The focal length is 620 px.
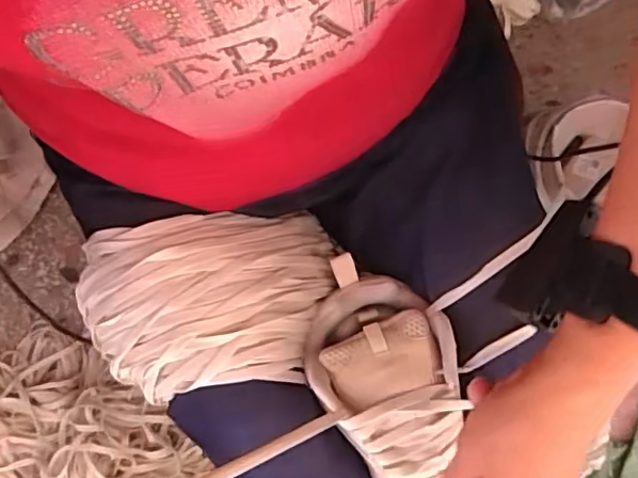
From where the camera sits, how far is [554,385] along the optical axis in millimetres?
282

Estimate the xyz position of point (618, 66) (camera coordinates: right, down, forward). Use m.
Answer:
(0.457, -0.263, 0.940)

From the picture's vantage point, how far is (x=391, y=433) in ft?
1.35

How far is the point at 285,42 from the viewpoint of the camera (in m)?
0.24

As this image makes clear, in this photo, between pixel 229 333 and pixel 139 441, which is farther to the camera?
pixel 139 441

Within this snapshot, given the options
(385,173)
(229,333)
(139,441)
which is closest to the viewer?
(229,333)

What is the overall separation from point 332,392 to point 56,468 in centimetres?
53.4

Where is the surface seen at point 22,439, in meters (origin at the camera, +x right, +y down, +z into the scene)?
(-0.392, 0.265, 0.816)

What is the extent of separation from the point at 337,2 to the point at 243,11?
35mm

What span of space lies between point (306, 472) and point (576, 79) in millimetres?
794

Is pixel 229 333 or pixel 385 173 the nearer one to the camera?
pixel 229 333

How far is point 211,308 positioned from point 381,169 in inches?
6.40

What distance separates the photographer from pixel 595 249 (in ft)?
0.94

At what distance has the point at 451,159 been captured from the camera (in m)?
0.44

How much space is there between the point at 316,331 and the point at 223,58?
0.26 m

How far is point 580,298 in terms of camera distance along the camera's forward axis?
282 millimetres

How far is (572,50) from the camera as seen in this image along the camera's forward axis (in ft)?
3.20

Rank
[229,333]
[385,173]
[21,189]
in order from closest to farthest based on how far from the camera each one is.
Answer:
[229,333] → [385,173] → [21,189]

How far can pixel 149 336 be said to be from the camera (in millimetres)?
416

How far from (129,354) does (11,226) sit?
56.2 centimetres

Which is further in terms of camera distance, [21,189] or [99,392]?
[21,189]

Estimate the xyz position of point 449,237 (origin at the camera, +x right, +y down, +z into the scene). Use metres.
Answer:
(0.093, -0.001, 0.440)

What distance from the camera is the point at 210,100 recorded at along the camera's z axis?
0.889ft
